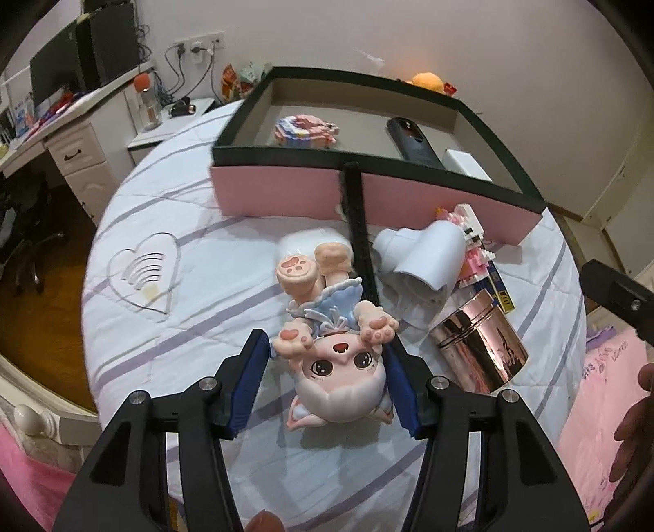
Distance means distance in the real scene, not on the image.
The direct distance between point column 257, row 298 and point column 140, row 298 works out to 82 millimetres.
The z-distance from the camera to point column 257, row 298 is 147 millimetres.
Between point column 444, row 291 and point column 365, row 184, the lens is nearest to point column 444, row 291.
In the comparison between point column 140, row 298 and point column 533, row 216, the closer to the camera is point column 140, row 298.
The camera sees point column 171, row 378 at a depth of 114 millimetres.
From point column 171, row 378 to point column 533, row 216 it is 303 millimetres.
